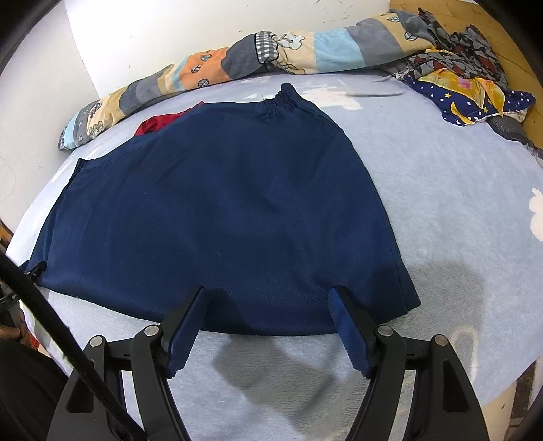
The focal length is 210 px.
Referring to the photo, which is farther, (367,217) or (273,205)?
(273,205)

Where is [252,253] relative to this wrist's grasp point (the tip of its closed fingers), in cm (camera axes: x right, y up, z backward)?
(-1.1, 2.3, 0.0)

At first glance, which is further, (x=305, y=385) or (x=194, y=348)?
(x=194, y=348)

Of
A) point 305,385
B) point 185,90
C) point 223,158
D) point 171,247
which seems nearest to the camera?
point 305,385

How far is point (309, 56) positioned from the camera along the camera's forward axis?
16.32 inches

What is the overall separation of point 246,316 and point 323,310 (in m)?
0.043

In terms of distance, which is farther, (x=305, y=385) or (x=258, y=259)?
(x=258, y=259)

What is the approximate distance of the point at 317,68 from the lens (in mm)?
436

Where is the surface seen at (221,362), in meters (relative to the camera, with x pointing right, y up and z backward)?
(-0.028, -0.080, -0.108)

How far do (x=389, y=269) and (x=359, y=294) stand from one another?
0.024 metres

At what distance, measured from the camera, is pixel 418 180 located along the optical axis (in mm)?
153

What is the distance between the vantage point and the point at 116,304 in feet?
0.427

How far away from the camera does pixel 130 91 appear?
55.0cm

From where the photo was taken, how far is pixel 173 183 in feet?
0.582

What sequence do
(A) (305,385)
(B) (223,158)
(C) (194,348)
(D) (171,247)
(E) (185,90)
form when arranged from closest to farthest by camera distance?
(A) (305,385) → (C) (194,348) → (D) (171,247) → (B) (223,158) → (E) (185,90)

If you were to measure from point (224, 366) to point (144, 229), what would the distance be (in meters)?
0.125

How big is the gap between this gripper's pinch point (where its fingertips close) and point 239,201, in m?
0.067

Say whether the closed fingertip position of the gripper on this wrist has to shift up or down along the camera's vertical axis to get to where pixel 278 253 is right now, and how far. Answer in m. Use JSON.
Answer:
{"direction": "up", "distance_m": 0.024}

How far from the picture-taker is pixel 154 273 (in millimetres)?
134

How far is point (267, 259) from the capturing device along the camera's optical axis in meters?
0.126

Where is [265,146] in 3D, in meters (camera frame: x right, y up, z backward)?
(-0.002, 0.080, -0.183)

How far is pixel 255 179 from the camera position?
0.161 metres

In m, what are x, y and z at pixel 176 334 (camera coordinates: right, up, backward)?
(-0.036, -0.041, -0.071)

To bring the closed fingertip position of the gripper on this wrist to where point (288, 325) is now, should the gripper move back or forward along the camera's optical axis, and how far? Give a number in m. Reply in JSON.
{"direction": "back", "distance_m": 0.022}

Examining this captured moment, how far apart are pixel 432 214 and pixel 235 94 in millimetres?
480

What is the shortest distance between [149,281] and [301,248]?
110mm

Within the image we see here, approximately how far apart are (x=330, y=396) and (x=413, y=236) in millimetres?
120
